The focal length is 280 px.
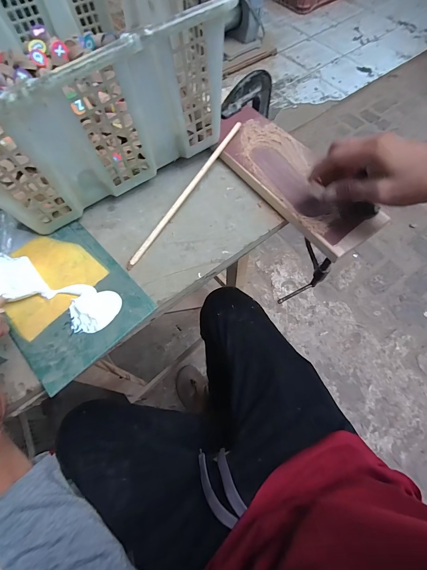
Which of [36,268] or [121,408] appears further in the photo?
[121,408]

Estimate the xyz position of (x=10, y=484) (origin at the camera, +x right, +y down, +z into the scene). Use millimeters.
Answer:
(-194, 190, 271)

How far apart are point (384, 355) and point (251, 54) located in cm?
188.5

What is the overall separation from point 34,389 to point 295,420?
1.228 ft

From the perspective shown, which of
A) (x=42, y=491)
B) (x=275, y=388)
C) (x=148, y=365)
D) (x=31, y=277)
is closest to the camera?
(x=42, y=491)

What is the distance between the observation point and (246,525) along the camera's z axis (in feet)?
1.186

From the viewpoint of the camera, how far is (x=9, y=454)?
0.277m

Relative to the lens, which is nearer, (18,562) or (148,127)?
(18,562)

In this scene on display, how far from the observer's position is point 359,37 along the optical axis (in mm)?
1924

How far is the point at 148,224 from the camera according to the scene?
15.92 inches

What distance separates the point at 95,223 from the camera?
400 mm

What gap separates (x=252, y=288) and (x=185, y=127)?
0.875 meters

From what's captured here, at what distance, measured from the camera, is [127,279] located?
0.359 metres

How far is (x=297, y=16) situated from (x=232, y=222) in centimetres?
248.5

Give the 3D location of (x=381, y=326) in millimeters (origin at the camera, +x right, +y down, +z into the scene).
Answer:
(661, 165, 1120)

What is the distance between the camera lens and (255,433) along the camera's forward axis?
0.466 metres

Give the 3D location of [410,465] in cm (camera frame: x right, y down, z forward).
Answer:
(63.5, 58.3, 91.6)

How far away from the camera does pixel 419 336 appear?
1.081 m

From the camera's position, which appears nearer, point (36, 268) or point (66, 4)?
point (36, 268)

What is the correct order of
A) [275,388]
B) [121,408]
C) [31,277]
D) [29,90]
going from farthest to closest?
[121,408]
[275,388]
[31,277]
[29,90]

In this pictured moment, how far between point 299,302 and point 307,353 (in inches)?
8.25

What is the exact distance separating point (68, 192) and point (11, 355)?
0.674 ft

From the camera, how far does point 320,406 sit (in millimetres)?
474
